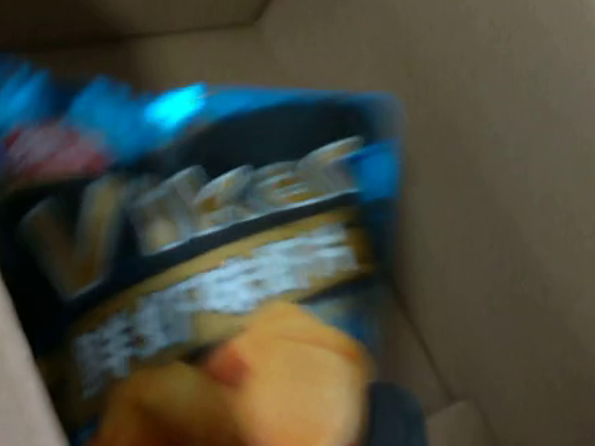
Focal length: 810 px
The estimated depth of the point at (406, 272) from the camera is 0.343 meters.
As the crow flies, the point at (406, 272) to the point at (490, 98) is 0.088 meters.
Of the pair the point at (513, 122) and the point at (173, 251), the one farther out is the point at (513, 122).
